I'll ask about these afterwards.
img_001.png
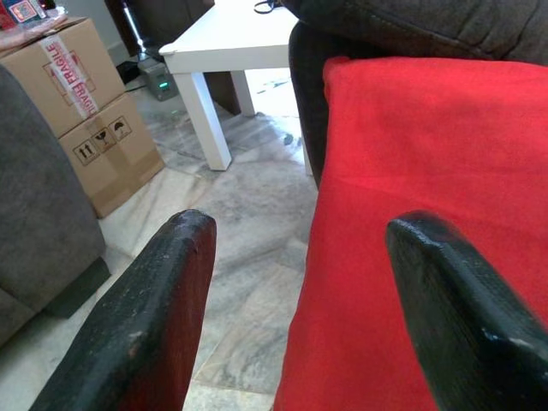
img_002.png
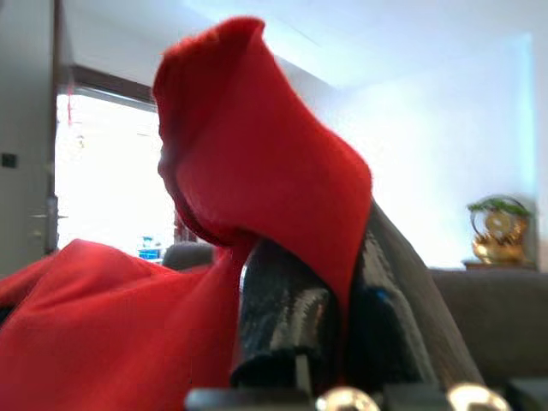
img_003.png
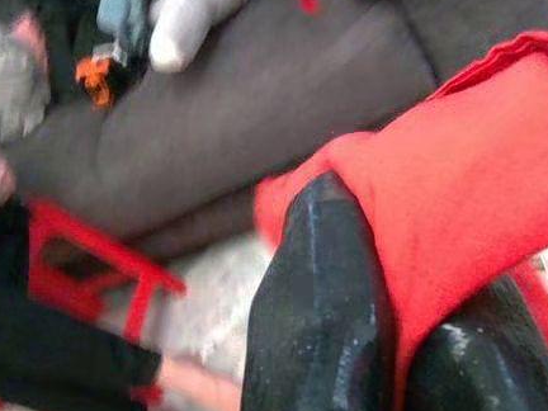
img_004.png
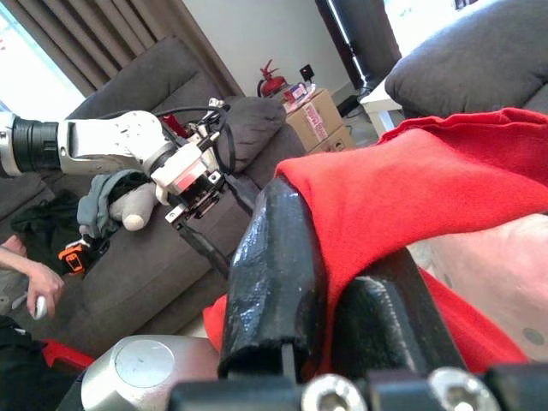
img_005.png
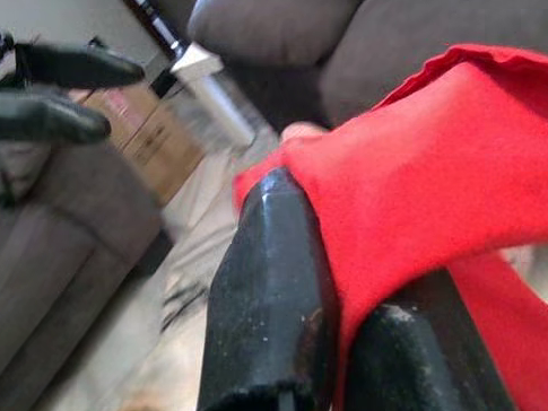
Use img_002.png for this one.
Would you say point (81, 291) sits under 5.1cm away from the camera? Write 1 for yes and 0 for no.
0

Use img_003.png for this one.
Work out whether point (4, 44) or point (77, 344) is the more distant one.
Point (4, 44).

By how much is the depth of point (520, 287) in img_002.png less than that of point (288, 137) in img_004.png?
33.9cm.

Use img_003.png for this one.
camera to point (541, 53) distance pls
6.4cm.

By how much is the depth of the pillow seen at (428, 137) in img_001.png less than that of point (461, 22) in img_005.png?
34.4cm.

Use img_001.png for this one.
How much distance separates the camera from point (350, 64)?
30.9cm.

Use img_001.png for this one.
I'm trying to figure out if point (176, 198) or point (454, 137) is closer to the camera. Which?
Point (454, 137).

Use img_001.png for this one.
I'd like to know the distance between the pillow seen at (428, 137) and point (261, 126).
86.8cm.

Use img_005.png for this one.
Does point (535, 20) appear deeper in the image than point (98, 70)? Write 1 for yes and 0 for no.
1

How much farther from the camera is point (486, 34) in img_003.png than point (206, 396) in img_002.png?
76.9cm.

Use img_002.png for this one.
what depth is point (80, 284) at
12.4cm.

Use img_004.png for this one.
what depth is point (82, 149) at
35.7cm.

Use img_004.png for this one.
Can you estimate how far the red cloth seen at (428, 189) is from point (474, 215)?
1.0cm.

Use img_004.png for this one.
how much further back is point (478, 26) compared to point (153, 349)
38.2cm.

